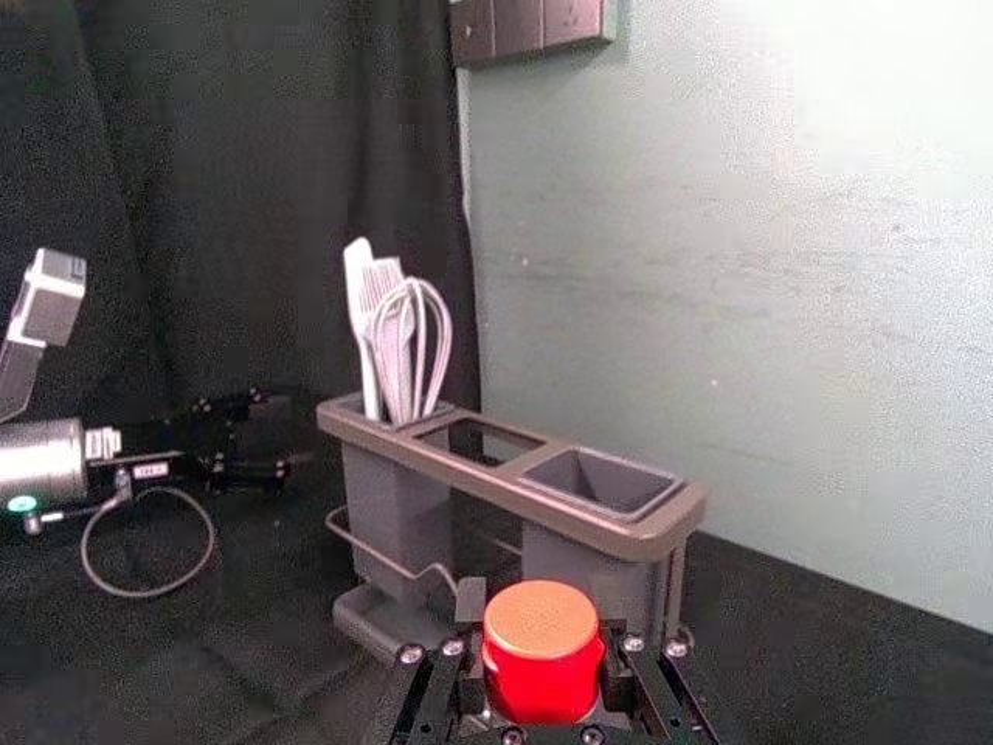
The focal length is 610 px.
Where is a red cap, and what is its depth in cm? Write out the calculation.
Location: (543, 644)
Opposite edges: (483, 651), (602, 651)
Apparent span = 602 - 483 = 119 px
True span ≈ 2.5 cm
Depth = focal length * true span / apparent span = 610 * 2.5 / 119 = 12.8 cm
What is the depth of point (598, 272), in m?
0.88
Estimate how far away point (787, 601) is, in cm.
44.6
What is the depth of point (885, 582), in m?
0.72
